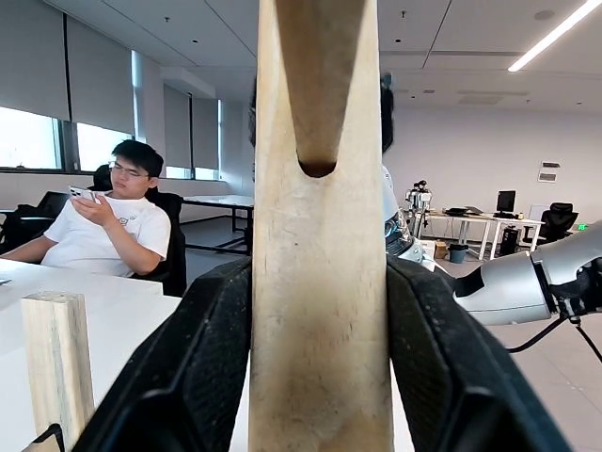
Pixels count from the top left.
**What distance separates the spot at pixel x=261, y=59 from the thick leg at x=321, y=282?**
7.3 cm

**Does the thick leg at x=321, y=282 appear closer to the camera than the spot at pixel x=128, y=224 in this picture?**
Yep

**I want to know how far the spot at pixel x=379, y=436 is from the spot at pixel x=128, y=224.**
136.5 cm

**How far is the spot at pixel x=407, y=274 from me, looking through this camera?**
7.5 cm

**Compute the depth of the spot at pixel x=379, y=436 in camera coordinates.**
7.8 cm

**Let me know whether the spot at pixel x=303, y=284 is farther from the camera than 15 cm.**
Nope

